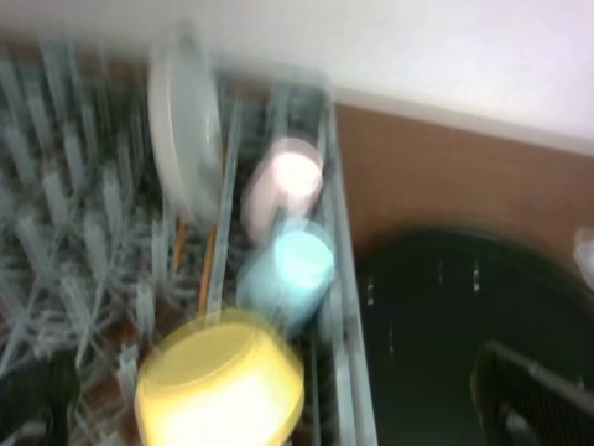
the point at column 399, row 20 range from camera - 0.600 meters.
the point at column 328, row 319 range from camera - 0.353 meters.
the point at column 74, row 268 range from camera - 0.366 meters.
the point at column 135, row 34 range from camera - 0.620 meters.
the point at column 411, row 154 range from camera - 0.642 meters.
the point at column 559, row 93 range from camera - 0.683 meters.
